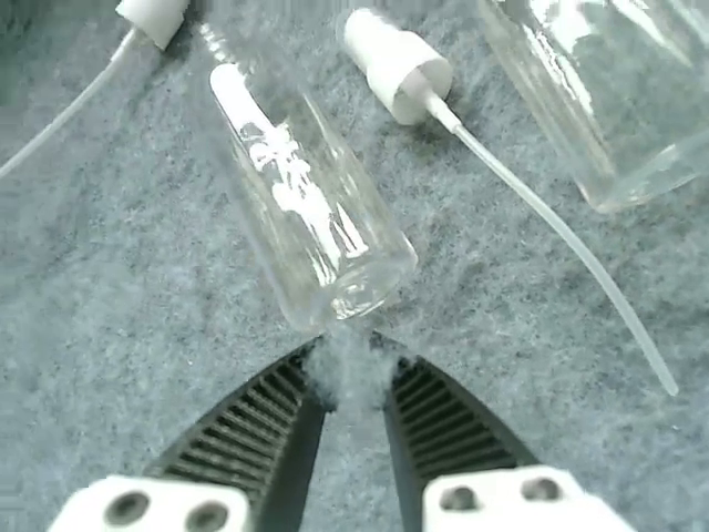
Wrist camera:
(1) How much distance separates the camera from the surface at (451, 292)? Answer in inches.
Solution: 6.1 inches.
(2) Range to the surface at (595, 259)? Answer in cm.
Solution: 13.9 centimetres.
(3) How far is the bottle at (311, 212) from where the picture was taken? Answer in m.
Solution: 0.146 metres.
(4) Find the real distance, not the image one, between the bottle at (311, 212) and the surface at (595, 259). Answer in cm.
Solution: 8.1 centimetres.
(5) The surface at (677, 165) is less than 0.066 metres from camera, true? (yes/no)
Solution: No.
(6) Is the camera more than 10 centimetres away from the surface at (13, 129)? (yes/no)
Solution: Yes.
